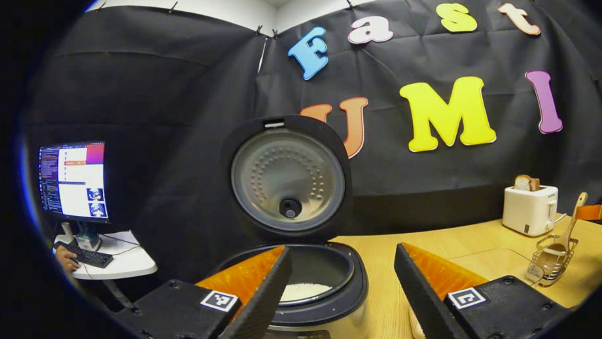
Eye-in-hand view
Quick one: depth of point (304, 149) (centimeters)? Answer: 31.5cm
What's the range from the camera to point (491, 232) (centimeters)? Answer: 42.9cm
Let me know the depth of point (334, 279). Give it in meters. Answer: 0.295m
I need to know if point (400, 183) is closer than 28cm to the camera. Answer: nope
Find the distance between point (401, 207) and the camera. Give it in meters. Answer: 0.694m
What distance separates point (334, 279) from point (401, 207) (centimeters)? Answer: 51.4cm
